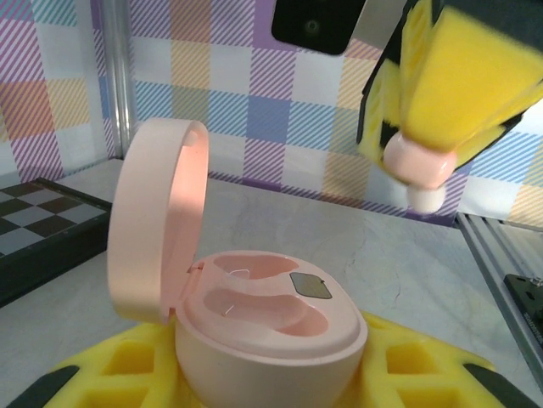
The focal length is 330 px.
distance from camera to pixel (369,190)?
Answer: 0.676 m, roughly.
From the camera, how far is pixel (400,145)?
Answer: Estimated at 0.101 m.
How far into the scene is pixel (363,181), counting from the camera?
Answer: That's 0.673 m.
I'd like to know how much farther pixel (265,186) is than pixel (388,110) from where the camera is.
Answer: Pixel (265,186) is 0.610 m farther back.
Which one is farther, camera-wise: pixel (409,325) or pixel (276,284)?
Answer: Pixel (409,325).
